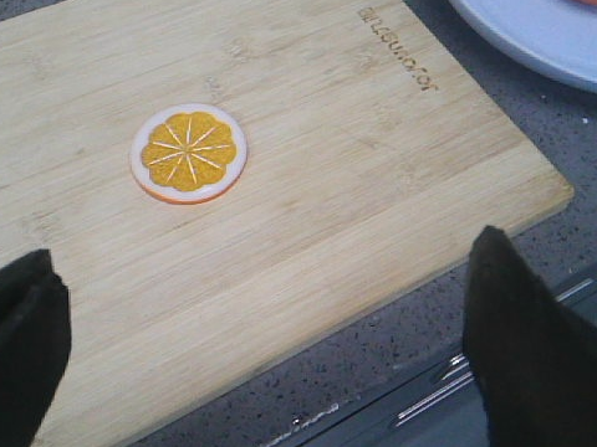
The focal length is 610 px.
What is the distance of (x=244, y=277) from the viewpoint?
0.909 ft

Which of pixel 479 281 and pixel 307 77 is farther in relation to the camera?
pixel 307 77

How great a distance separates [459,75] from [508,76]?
0.032 metres

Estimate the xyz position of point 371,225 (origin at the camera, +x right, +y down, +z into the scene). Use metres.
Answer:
(0.035, 0.001, 0.293)

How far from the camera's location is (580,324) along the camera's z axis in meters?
0.082

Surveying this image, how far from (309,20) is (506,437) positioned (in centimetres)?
30.2

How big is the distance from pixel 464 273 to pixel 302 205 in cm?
8.2

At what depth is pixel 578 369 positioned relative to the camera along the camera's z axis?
0.260ft

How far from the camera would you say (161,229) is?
0.285 metres

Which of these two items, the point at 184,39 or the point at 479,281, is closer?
the point at 479,281

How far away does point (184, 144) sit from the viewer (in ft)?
0.996

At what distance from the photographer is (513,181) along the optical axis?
30.7 centimetres

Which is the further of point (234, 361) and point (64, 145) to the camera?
point (64, 145)

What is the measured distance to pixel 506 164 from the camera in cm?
31.2

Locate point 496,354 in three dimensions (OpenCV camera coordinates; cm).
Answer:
(3.1, 2.0, 9.8)

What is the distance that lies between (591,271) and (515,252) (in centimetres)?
22.7

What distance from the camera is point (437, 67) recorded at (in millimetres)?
340

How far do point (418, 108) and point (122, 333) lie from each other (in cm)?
18.7

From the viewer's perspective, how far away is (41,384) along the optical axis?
9.4 cm

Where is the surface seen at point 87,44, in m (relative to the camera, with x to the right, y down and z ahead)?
(-0.119, -0.101, 0.335)

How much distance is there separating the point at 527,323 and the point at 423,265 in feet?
0.646

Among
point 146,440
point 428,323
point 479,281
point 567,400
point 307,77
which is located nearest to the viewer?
point 567,400

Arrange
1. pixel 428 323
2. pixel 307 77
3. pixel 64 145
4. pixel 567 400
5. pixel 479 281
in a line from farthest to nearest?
pixel 307 77 > pixel 64 145 > pixel 428 323 > pixel 479 281 > pixel 567 400
